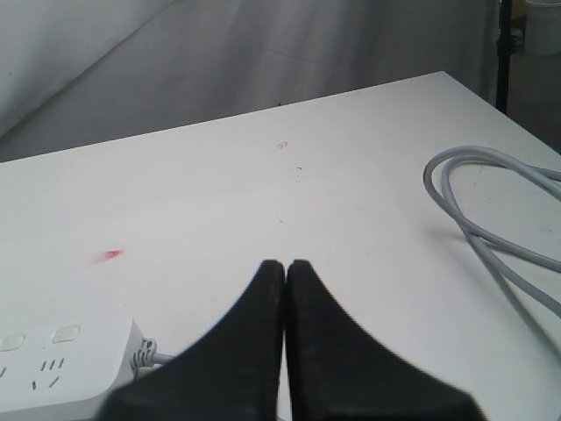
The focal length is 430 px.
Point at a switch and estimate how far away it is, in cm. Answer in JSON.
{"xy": [68, 333], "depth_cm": 32.0}
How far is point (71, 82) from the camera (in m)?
0.871
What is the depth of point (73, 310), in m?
0.381
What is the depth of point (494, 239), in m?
0.358
